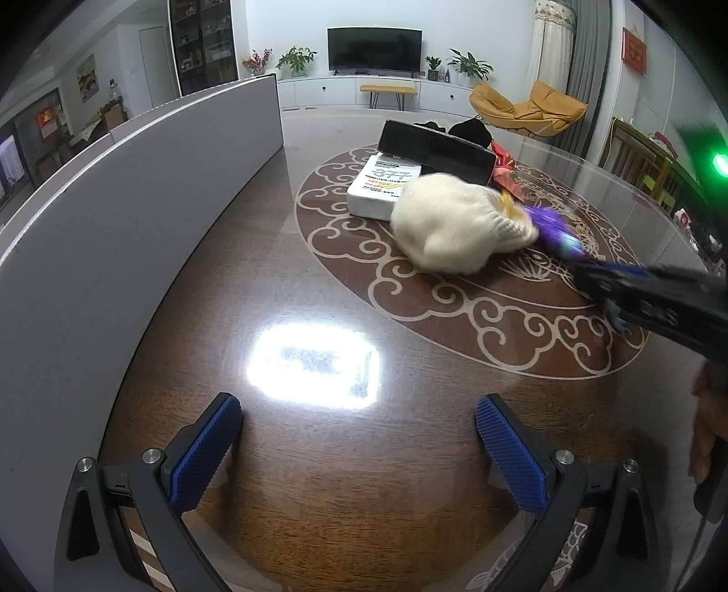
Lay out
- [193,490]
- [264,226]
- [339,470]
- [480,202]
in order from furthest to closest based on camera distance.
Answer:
1. [264,226]
2. [480,202]
3. [339,470]
4. [193,490]

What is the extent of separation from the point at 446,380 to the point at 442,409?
0.01 m

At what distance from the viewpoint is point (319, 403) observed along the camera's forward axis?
0.10m

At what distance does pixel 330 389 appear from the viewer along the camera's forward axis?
0.11 meters

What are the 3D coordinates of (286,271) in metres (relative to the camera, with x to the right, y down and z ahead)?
(-0.038, -0.024, 0.148)

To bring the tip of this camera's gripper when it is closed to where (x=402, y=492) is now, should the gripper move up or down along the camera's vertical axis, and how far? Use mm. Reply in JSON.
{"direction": "down", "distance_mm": 27}

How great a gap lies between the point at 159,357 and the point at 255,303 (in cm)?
5.8

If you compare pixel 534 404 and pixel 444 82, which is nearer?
pixel 534 404

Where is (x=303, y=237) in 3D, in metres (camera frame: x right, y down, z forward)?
(-0.033, -0.048, 0.166)

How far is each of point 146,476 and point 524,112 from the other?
226.3 centimetres

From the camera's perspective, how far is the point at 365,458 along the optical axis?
9.1 centimetres

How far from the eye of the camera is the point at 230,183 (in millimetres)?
198

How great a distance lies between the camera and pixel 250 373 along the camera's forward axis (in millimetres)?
111

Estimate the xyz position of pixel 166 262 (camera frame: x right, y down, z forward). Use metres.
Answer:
(-0.118, -0.032, 0.143)

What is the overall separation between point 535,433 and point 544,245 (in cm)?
14.5

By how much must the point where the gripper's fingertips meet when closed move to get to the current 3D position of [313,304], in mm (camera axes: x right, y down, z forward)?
(-21, -40, 3)

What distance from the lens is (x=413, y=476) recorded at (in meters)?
0.09

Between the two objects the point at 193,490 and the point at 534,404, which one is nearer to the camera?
the point at 193,490

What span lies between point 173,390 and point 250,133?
0.23 meters

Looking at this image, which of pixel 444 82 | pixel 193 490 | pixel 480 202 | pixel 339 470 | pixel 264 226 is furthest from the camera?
pixel 444 82

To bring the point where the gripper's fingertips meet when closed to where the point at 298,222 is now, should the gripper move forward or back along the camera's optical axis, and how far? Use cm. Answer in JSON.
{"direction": "forward", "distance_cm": 4.5}

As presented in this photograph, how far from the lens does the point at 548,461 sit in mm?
58

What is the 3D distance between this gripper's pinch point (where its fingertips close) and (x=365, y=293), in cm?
4.6

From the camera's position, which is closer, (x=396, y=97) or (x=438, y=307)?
(x=438, y=307)

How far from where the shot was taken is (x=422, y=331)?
125mm

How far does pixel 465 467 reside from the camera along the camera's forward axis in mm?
88

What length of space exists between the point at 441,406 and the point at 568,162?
0.52 m
